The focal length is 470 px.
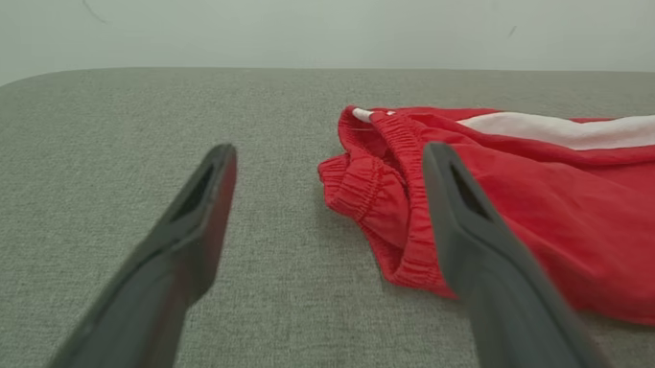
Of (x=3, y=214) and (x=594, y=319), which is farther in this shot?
(x=3, y=214)

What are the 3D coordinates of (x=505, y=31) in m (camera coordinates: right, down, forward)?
(0.234, -0.199, 0.594)

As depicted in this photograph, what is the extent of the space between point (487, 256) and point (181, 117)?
30.8 centimetres

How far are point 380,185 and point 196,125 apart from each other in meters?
0.174

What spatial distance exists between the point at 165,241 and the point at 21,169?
0.917ft

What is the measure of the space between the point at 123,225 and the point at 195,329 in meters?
0.080

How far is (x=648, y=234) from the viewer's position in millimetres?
224

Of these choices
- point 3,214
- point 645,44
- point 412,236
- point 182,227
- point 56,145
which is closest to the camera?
point 182,227

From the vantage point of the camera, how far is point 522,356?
0.068 metres

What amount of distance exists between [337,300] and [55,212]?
0.548 feet

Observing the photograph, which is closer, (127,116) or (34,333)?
(34,333)

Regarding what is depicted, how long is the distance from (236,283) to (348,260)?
0.179ft

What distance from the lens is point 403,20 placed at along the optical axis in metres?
0.577

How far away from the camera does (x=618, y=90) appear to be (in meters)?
0.423

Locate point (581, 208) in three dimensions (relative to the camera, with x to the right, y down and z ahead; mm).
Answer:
(121, 12, 228)

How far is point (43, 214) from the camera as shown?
26.3 cm

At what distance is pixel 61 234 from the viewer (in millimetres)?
251

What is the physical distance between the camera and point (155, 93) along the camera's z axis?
0.386m

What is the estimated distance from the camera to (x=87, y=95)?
388 mm

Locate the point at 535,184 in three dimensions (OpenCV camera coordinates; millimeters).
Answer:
(96, 0, 219)

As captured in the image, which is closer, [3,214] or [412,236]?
[412,236]

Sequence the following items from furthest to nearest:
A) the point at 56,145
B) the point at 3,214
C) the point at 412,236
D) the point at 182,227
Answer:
1. the point at 56,145
2. the point at 3,214
3. the point at 412,236
4. the point at 182,227

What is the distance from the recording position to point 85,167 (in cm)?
29.8
